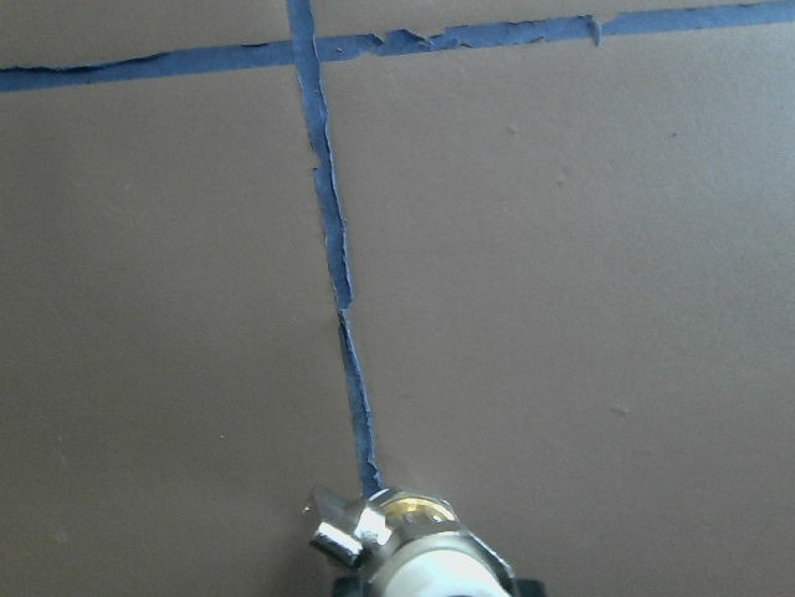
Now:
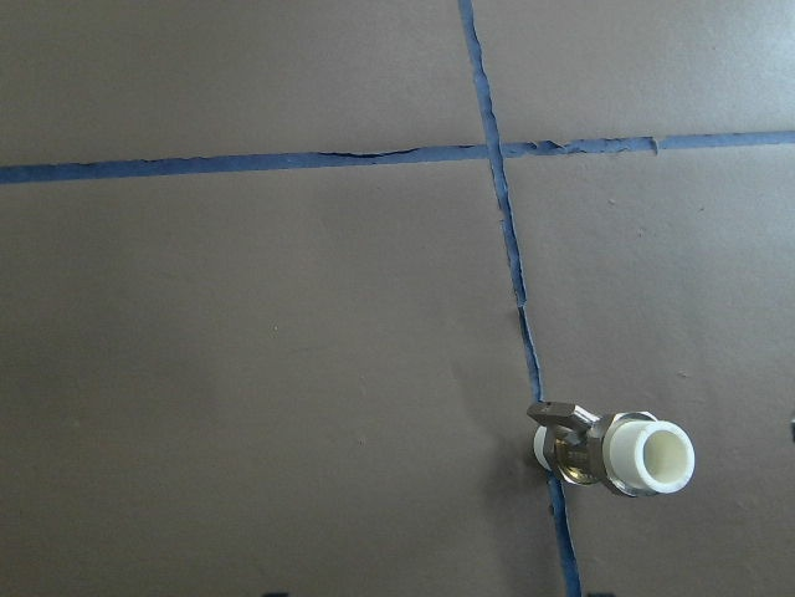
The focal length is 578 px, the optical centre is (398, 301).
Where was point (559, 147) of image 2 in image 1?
[422, 40]
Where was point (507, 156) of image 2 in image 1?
[328, 58]
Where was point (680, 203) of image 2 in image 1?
[634, 126]
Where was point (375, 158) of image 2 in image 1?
[91, 73]
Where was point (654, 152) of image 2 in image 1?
[592, 41]
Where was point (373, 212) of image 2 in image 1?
[84, 163]
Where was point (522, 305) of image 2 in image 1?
[344, 308]
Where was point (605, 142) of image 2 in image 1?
[506, 28]
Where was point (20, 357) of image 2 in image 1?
out of view
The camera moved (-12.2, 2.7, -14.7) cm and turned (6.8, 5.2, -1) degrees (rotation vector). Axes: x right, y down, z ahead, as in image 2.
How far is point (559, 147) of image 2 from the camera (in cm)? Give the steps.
Same point in image 1: (422, 40)
Lens distortion: small
Corrected for the turn = (422, 40) rotated by (-6.8, -5.2, 1) degrees = (373, 119)
Disparity in x = 373 - 559 = -186 px
Pixels from centre = 373 - 398 = -25 px
Depth = (focal length * move right - pixels from centre * move ahead) / disparity = (578 * (-12.2) - (-25) * (-14.7)) / (-186) = (-7051.6 - 367.5) / (-186) = -7419.1 / (-186) = 39.9 cm
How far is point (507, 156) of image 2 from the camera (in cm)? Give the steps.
Same point in image 1: (328, 58)
Lens distortion: small
Corrected for the turn = (328, 58) rotated by (-6.8, -5.2, 1) degrees = (282, 131)
Disparity in x = 282 - 507 = -225 px
Pixels from centre = 282 - 398 = -116 px
Depth = (focal length * move right - pixels from centre * move ahead) / disparity = (578 * (-12.2) - (-116) * (-14.7)) / (-225) = (-7051.6 - 1705.2) / (-225) = -8756.8 / (-225) = 38.9 cm
